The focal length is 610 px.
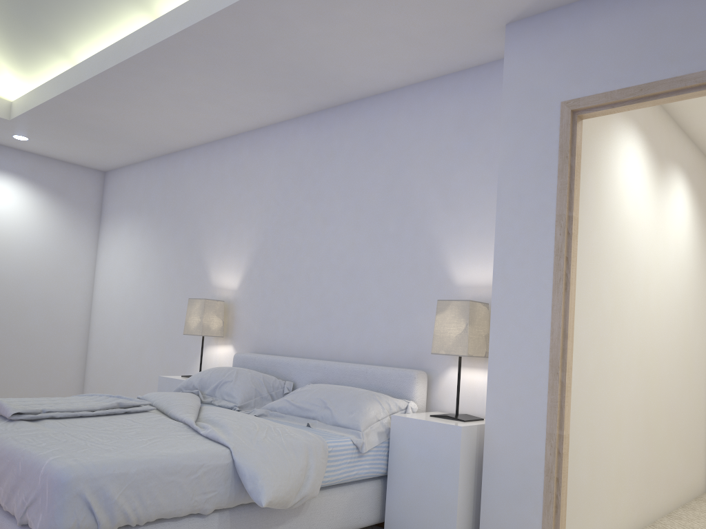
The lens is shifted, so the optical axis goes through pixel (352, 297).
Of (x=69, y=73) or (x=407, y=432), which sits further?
(x=69, y=73)

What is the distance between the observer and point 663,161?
148 inches

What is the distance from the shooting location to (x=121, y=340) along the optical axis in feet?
18.6

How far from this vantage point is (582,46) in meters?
2.65

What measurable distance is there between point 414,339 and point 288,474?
4.35ft

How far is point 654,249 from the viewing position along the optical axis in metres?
3.62

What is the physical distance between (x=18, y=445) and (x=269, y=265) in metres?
2.44

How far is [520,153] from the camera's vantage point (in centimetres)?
279

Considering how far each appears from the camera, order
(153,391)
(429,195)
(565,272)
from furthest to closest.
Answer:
(153,391) → (429,195) → (565,272)

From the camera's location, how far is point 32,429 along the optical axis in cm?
236

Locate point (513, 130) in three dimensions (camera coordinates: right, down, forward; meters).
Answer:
(0.74, -0.77, 2.83)

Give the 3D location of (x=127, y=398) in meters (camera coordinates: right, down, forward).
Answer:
(-1.15, 0.52, 3.12)

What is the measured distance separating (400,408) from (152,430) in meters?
1.25

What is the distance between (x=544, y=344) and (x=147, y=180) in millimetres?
4270

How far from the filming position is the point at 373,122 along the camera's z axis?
3.83 meters

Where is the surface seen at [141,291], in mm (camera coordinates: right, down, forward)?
(-1914, -57, 5530)

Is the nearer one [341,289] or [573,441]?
[573,441]

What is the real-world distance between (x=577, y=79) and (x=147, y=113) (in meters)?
3.10

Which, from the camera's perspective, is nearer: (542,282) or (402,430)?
(542,282)

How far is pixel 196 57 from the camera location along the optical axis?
349 cm

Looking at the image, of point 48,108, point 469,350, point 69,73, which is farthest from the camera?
point 48,108

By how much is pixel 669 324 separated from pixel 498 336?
5.61 ft

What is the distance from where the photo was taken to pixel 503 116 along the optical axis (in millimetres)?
2870
